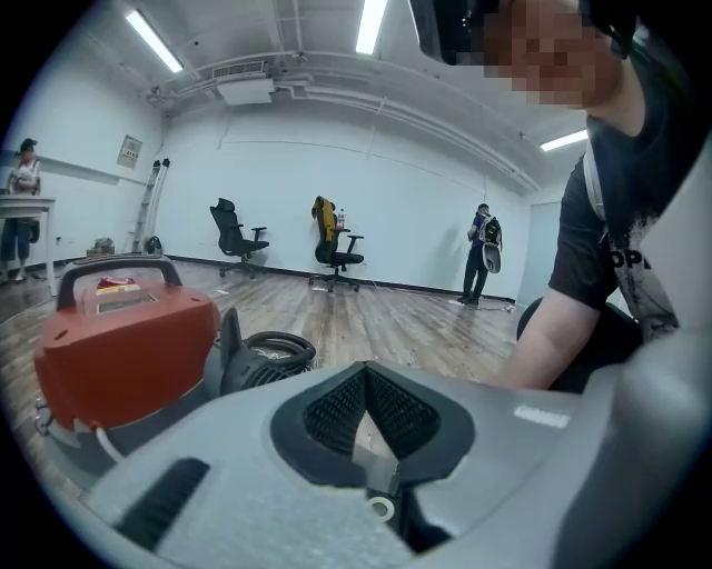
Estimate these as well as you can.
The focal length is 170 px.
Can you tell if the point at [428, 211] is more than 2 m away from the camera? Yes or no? Yes
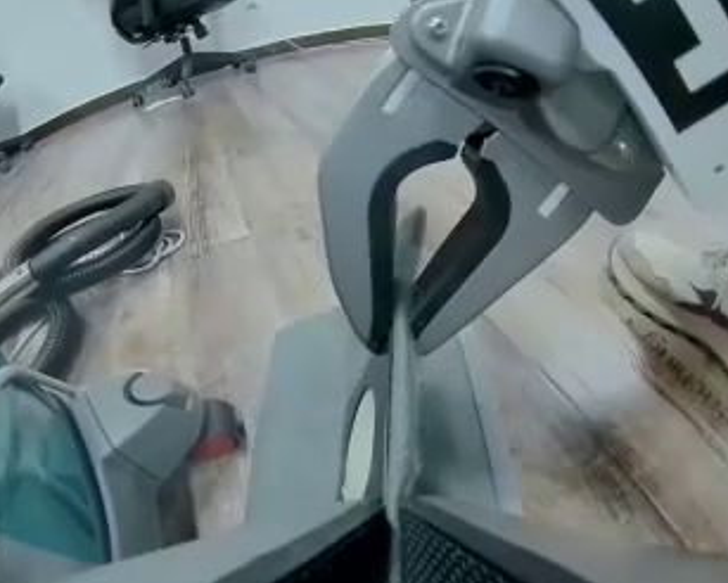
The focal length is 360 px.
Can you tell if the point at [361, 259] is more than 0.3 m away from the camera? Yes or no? No
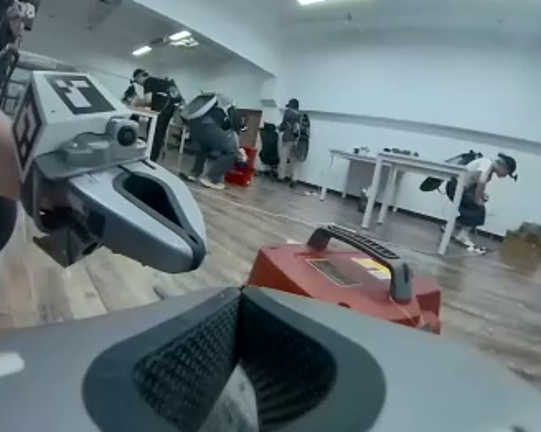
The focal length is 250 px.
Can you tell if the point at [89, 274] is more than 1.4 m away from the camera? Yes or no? No
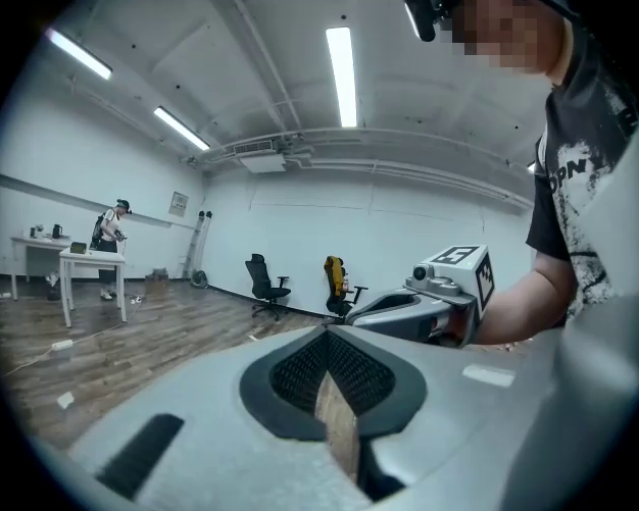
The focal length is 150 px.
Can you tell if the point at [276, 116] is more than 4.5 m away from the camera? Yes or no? No
